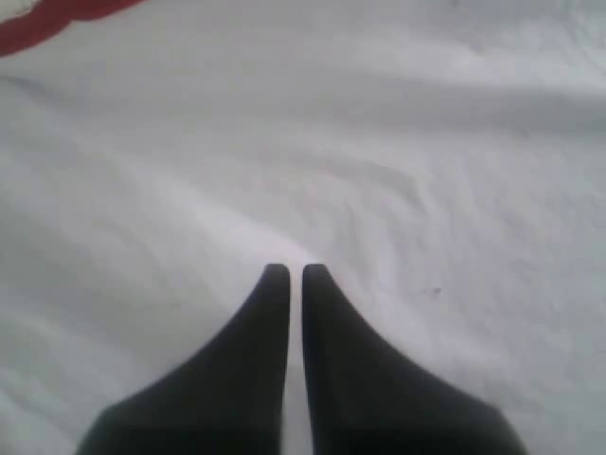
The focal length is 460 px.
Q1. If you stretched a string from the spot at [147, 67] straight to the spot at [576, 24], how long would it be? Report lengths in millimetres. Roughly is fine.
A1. 217 mm.

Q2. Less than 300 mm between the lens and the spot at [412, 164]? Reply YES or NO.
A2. YES.

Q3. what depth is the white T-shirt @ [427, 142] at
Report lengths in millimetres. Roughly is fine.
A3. 227 mm.

